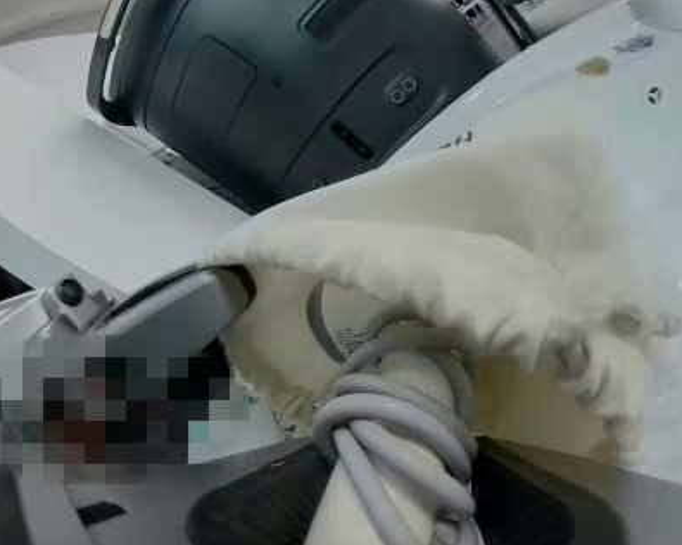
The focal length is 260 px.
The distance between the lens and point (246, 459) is 64 millimetres.
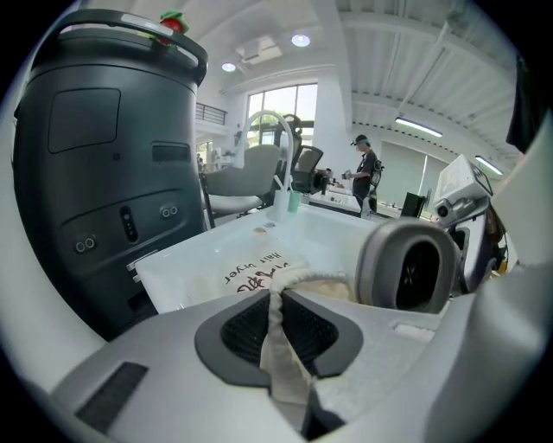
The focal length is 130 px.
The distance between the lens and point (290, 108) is 4363 millimetres.
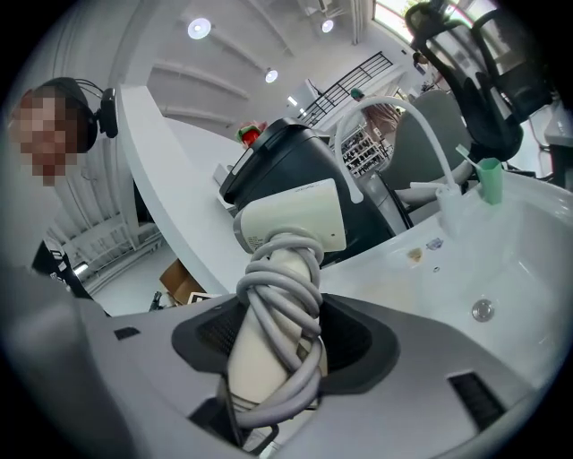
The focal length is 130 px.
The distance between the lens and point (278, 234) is 106 millimetres.
